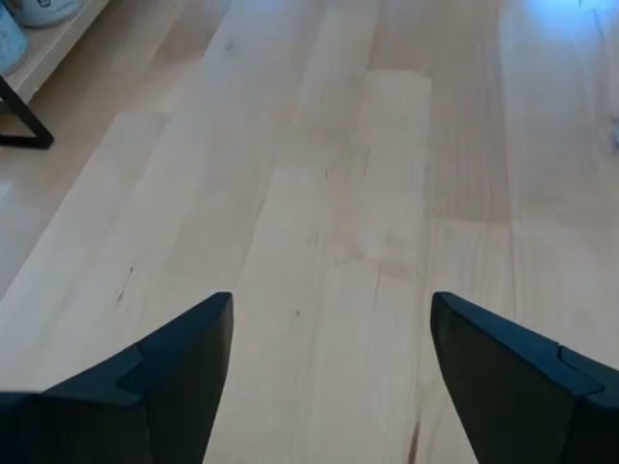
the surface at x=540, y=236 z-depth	0.23 m
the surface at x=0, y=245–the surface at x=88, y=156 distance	0.08 m
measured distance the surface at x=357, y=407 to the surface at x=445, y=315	0.11 m
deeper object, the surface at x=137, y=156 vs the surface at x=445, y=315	The surface at x=137, y=156
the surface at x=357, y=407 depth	0.19 m
